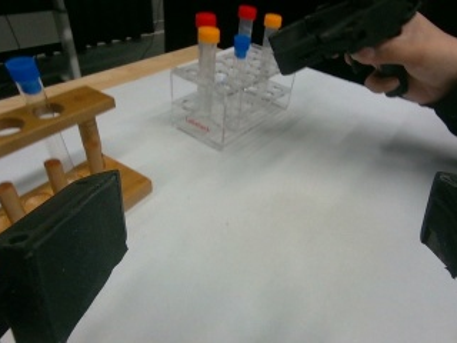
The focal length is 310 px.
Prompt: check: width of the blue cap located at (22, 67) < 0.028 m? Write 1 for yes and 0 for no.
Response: 1

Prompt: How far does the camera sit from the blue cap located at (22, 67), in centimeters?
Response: about 19.3 cm

